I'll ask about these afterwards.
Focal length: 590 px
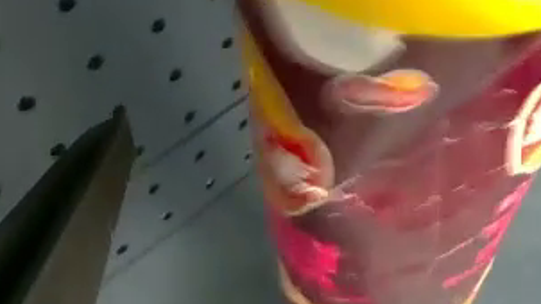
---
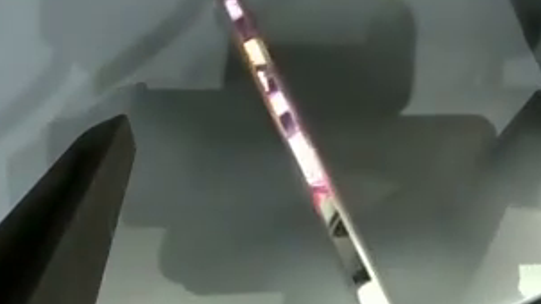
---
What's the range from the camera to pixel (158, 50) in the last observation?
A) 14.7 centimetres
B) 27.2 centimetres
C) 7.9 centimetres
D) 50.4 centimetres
A
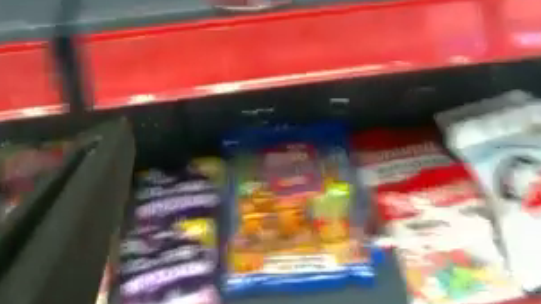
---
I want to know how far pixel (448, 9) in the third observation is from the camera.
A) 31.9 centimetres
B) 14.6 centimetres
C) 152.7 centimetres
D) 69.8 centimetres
A
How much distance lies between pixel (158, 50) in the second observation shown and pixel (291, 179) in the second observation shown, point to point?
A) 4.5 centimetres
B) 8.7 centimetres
A
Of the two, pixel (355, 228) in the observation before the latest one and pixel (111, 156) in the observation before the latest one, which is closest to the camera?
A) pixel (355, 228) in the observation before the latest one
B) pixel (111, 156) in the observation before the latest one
B
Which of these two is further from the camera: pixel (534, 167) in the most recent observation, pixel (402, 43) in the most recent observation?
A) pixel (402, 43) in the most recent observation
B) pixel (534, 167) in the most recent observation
B
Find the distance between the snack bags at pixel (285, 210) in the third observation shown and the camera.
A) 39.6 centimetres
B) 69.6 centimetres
B
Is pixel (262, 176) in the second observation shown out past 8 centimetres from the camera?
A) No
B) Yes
B
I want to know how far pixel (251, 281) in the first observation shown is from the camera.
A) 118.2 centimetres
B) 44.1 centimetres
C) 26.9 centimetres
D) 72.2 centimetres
C
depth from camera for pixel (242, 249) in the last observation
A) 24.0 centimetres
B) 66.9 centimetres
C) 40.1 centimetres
B
